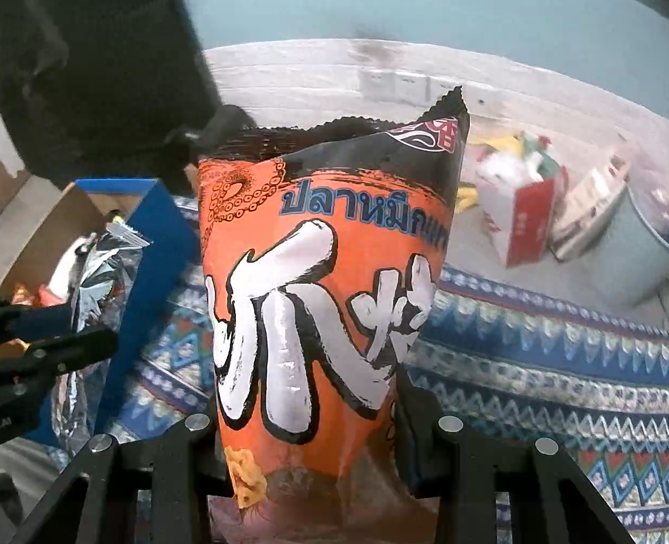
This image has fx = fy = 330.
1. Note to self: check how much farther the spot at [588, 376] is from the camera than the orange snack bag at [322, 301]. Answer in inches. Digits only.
6.7
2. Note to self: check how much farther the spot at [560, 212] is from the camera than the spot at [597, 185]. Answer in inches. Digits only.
4.2
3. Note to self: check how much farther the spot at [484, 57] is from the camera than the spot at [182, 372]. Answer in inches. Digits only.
10.2
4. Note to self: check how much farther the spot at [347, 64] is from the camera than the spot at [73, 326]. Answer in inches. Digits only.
22.1
